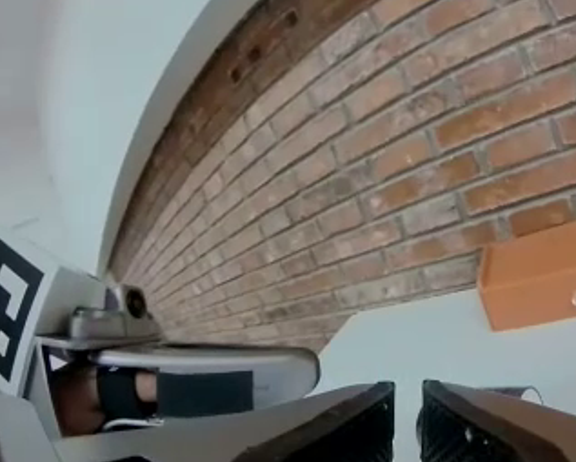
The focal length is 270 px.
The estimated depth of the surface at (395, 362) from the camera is 37cm.
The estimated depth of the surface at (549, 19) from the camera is 21cm.
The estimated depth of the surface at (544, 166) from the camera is 28cm.
